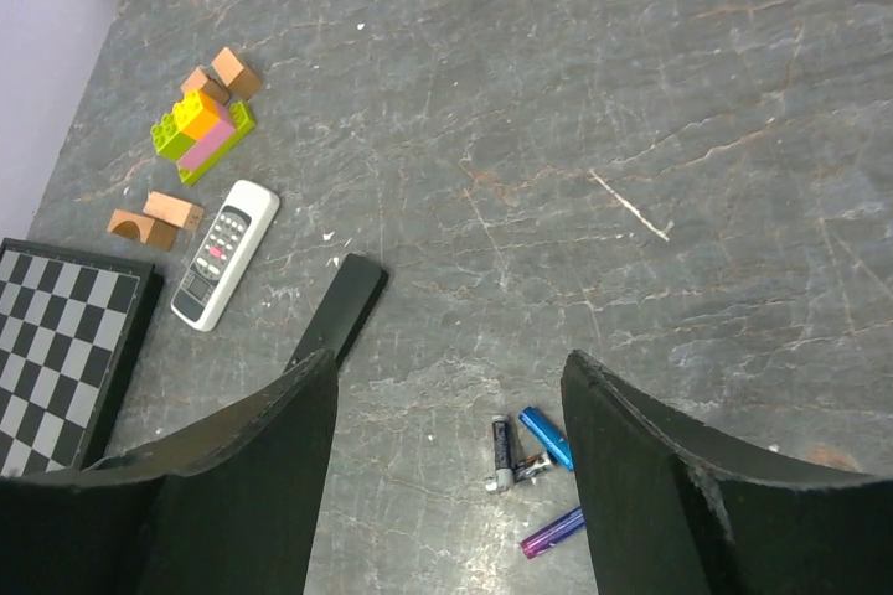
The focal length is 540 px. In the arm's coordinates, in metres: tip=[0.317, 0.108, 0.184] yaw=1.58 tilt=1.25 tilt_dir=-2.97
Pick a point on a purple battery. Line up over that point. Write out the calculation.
Purple battery: at (568, 523)
Spot straight below the gripper: (593, 419)
Error right in the picture: about -0.015 m
Error up in the picture: about -0.054 m
Picture right, in the arm's axes = (cos(yaw), sin(yaw)) = (cos(1.58), sin(1.58)) = (-0.009, 1.000)
Picture up, in the arm's axes = (-sin(yaw), cos(yaw)) = (-1.000, -0.009)
Move = error right * picture right + error up * picture up = -0.015 * (-0.009, 1.000) + (-0.054) * (-1.000, -0.009) = (0.054, -0.015) m
New position = tip + move = (0.317, 0.108) + (0.054, -0.015) = (0.371, 0.093) m
Distance to move = sqrt(0.054^2 + (-0.015)^2) = 0.056 m
Lined up to begin with (within 0.02 m)? 0.056 >= 0.02, so no
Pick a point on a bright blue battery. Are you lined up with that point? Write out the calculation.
Bright blue battery: at (540, 427)
Spot straight below the gripper: (593, 419)
Error right in the picture: about -0.028 m
Error up in the picture: about -0.004 m
Picture right, in the arm's axes = (cos(yaw), sin(yaw)) = (cos(1.58), sin(1.58)) = (-0.009, 1.000)
Picture up, in the arm's axes = (-sin(yaw), cos(yaw)) = (-1.000, -0.009)
Move = error right * picture right + error up * picture up = -0.028 * (-0.009, 1.000) + (-0.004) * (-1.000, -0.009) = (0.004, -0.028) m
New position = tip + move = (0.317, 0.108) + (0.004, -0.028) = (0.321, 0.080) m
Distance to move = sqrt(0.004^2 + (-0.028)^2) = 0.028 m
Lined up (within 0.02 m)? 0.028 >= 0.02, so no
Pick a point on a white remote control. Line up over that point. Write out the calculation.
White remote control: at (215, 272)
Spot straight below the gripper: (593, 419)
Error right in the picture: about -0.303 m
Error up in the picture: about 0.136 m
Picture right, in the arm's axes = (cos(yaw), sin(yaw)) = (cos(1.58), sin(1.58)) = (-0.009, 1.000)
Picture up, in the arm's axes = (-sin(yaw), cos(yaw)) = (-1.000, -0.009)
Move = error right * picture right + error up * picture up = -0.303 * (-0.009, 1.000) + 0.136 * (-1.000, -0.009) = (-0.133, -0.304) m
New position = tip + move = (0.317, 0.108) + (-0.133, -0.304) = (0.184, -0.196) m
Distance to move = sqrt((-0.133)^2 + (-0.304)^2) = 0.332 m
Lined up to begin with (within 0.02 m)? 0.332 >= 0.02, so no
